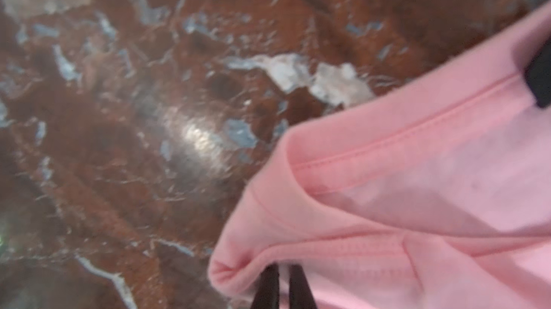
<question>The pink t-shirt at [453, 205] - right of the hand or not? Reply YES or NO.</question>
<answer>YES.</answer>
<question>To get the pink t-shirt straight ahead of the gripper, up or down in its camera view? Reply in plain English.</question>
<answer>In the picture, up.</answer>
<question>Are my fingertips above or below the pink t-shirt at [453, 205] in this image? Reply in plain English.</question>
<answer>The fingertips appear below the pink t-shirt at [453, 205] in the image.</answer>
